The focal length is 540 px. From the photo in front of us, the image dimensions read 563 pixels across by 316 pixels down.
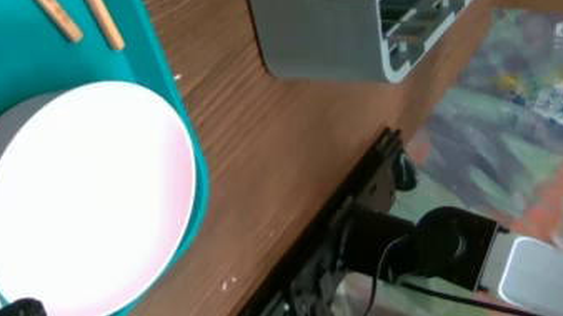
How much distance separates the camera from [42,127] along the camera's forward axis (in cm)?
26.9

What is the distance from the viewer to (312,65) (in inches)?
15.69

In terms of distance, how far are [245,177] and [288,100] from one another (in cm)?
7.8

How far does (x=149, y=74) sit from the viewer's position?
0.325m

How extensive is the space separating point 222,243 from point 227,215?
23mm

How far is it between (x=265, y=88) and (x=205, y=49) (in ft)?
0.248

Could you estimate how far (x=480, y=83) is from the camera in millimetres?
1008

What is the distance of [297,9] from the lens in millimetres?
375

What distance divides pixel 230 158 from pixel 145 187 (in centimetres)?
9.7

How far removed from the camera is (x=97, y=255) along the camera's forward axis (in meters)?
0.302

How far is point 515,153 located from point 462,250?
707 mm

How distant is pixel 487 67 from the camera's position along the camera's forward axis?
0.980 metres

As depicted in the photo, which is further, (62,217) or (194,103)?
(194,103)

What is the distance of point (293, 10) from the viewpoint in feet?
1.237

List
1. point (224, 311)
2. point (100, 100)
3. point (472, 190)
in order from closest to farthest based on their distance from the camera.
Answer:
point (100, 100), point (224, 311), point (472, 190)

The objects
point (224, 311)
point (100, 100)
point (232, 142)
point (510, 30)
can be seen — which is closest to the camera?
point (100, 100)

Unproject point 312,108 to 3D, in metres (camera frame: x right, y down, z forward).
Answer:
(0.029, -0.045, 0.495)

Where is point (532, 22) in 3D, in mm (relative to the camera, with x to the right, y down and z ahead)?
(425, -230, 884)

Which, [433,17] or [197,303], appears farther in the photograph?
[433,17]

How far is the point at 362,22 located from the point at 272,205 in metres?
0.187

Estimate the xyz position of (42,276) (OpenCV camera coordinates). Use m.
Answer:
(-0.115, 0.058, 0.270)

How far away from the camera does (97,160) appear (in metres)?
0.304

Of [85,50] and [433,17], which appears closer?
[85,50]
